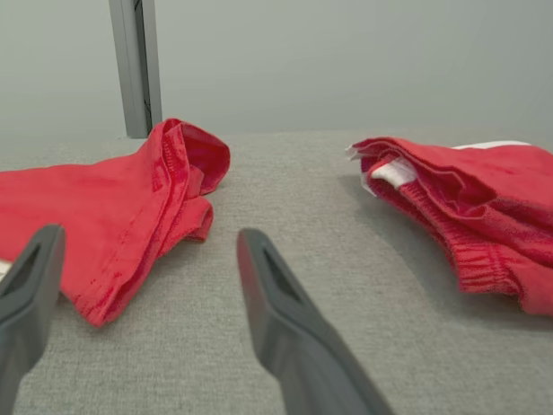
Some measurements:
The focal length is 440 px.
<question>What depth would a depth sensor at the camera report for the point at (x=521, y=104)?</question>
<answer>30.7 inches.</answer>
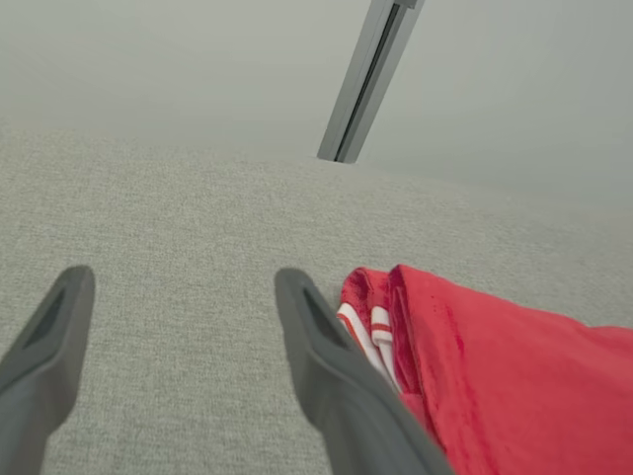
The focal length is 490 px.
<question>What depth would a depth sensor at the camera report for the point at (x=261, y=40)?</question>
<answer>26.0 inches.</answer>
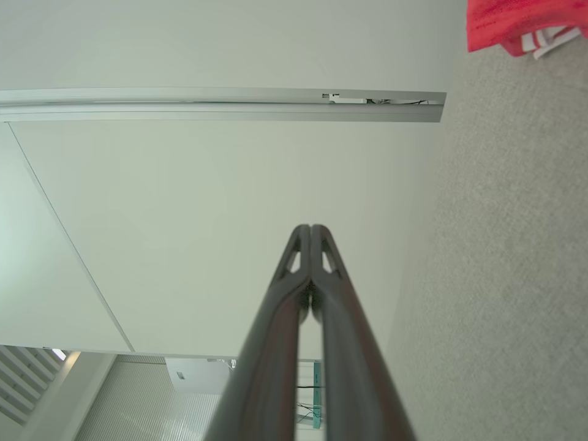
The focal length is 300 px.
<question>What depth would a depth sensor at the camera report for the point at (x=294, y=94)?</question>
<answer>24.9 inches.</answer>
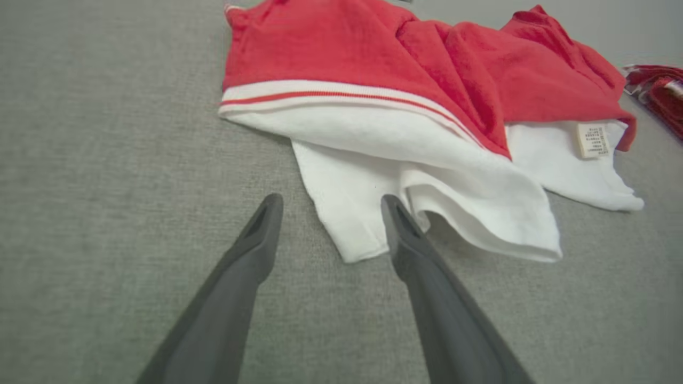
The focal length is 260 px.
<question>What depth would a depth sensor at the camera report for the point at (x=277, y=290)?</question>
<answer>4.1 inches.</answer>
